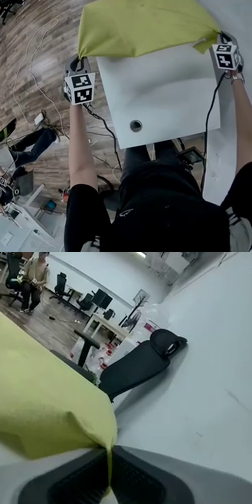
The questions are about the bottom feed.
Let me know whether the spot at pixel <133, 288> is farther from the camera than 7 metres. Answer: nope
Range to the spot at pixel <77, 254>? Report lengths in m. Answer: 4.40 metres
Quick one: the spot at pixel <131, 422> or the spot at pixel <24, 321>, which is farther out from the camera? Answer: the spot at pixel <24, 321>
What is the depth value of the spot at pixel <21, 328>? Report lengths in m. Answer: 1.85 metres
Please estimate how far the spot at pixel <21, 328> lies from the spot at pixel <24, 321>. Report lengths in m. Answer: 0.33 metres
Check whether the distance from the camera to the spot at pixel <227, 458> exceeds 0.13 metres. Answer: yep
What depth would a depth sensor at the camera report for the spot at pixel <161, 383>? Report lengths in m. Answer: 0.77 metres
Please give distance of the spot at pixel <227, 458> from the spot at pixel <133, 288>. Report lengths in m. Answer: 5.98 metres
